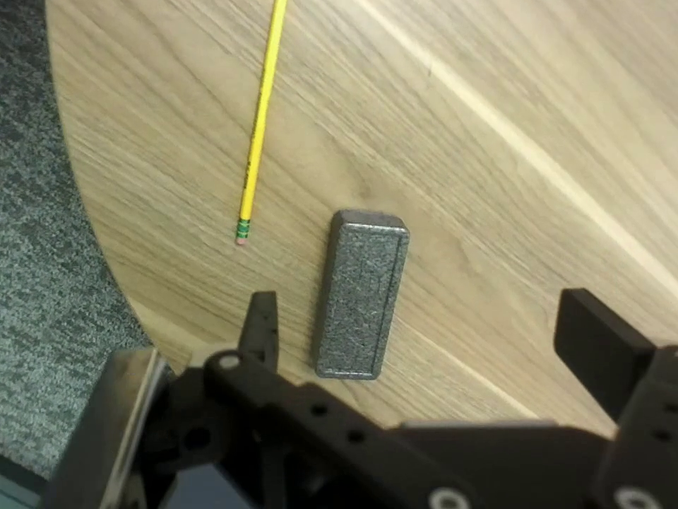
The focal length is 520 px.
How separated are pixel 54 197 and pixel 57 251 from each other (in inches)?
4.67

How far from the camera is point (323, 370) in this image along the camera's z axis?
409 millimetres

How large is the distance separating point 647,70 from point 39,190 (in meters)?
1.068

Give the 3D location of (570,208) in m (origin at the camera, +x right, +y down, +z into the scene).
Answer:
(0.174, -0.034, 0.395)

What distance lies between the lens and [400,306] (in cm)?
41.1

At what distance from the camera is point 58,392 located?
48.20 inches

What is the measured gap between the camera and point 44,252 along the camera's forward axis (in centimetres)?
109.3

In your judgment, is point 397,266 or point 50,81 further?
point 50,81

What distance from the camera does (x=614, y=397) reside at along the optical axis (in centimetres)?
13.4

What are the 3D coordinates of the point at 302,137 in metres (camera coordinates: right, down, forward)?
(-0.025, -0.080, 0.356)

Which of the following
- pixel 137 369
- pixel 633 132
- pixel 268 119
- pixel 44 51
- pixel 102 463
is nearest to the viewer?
pixel 102 463

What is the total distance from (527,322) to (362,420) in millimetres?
373

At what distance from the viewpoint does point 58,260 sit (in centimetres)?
110.4

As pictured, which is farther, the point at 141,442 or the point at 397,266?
the point at 397,266

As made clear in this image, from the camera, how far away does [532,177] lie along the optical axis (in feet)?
1.254

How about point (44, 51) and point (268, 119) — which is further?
point (44, 51)

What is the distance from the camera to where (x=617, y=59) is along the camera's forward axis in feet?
1.172

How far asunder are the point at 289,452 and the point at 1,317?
1.282m

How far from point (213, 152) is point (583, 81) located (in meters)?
0.259

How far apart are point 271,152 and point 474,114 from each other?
14.3 cm

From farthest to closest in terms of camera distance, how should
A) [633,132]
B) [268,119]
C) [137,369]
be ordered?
[633,132], [268,119], [137,369]

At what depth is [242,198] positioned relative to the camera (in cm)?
36.6

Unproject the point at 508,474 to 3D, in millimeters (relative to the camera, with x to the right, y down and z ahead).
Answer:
(27, 36, 85)
